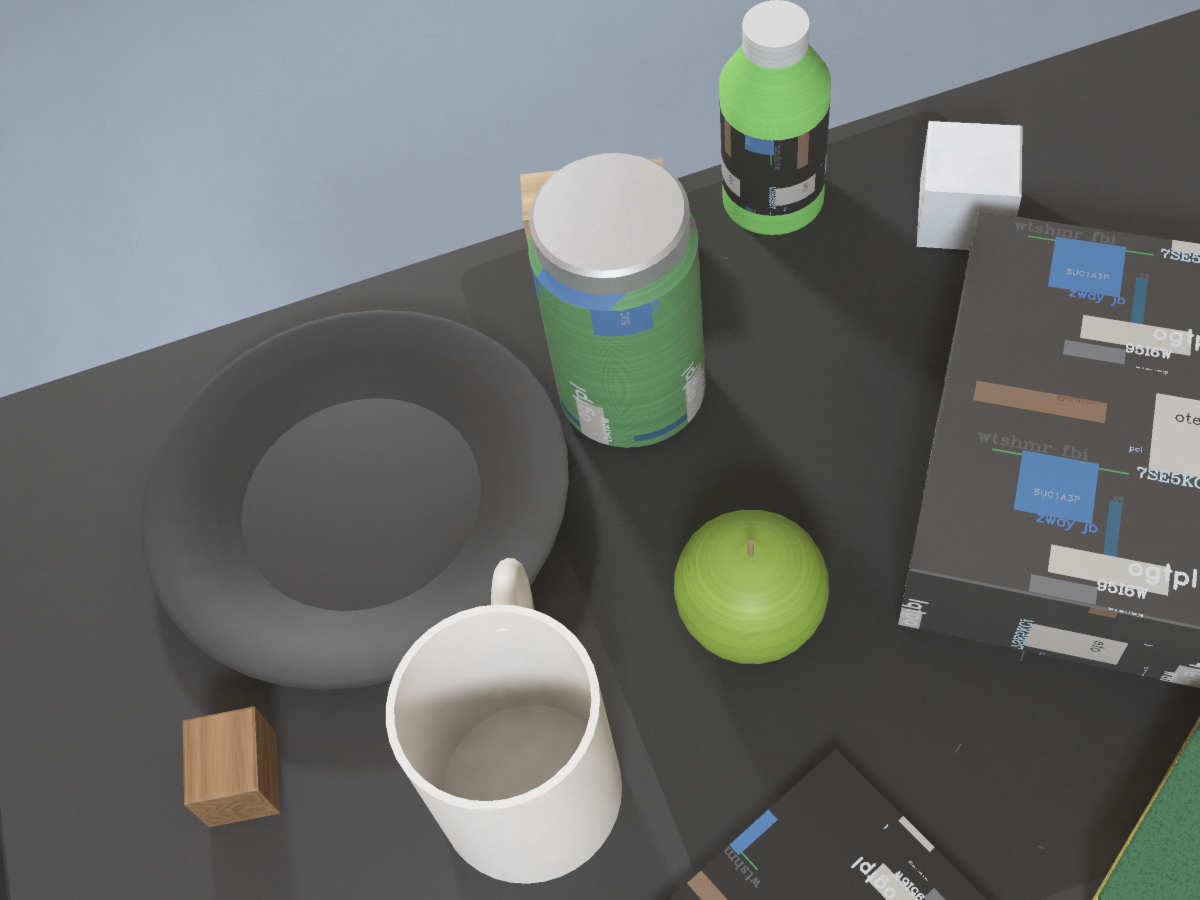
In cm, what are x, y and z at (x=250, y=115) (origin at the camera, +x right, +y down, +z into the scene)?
(-48.8, -46.7, 201.5)

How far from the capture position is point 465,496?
671 millimetres

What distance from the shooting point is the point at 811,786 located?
581mm

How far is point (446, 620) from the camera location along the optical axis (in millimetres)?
535

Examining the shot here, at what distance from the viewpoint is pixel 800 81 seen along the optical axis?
662 millimetres

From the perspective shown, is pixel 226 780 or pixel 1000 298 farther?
pixel 1000 298

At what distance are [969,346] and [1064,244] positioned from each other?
2.84 inches

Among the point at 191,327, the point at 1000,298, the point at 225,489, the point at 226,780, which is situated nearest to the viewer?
the point at 226,780

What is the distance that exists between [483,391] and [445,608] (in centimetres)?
11.3

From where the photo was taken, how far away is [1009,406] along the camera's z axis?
0.61m

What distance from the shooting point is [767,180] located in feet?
2.31

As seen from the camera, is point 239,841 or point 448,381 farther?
point 448,381

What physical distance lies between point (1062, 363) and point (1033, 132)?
19.2 cm

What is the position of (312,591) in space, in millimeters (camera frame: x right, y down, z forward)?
(-130, 64, 653)

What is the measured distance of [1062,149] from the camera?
0.75 metres

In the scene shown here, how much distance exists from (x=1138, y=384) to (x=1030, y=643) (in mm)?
119

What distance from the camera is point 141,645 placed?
0.65 meters
